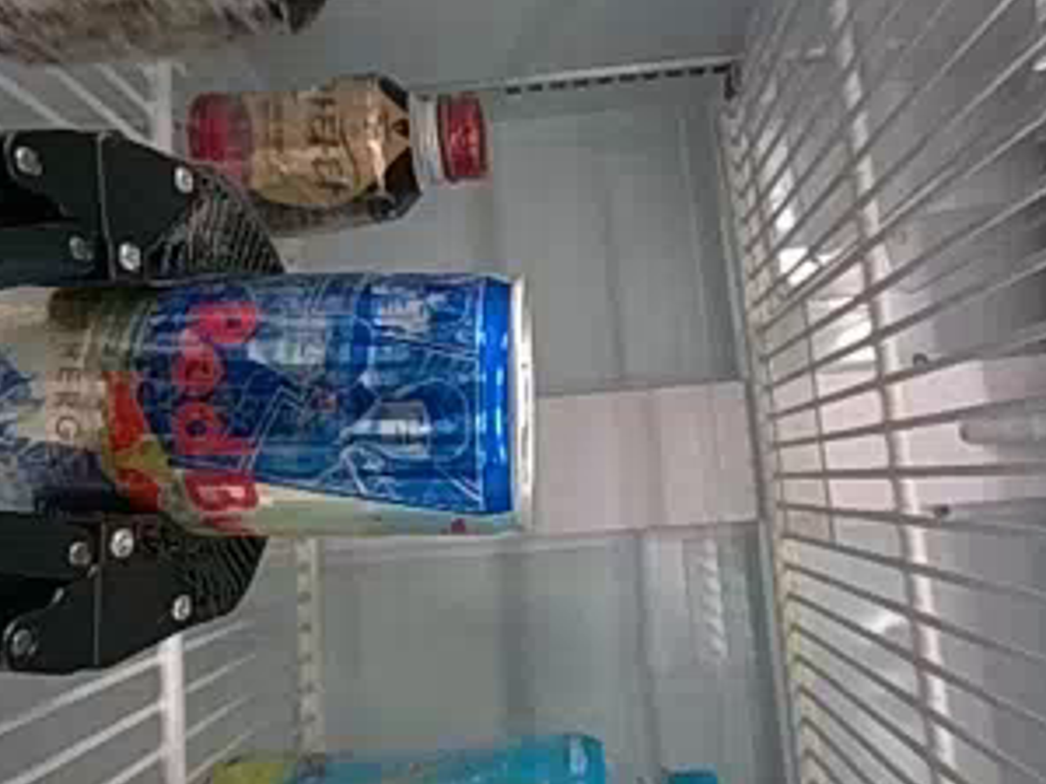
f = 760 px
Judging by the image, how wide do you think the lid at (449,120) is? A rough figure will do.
33 mm.
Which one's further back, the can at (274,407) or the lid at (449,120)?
The lid.
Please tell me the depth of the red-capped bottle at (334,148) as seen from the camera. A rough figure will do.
324 mm.
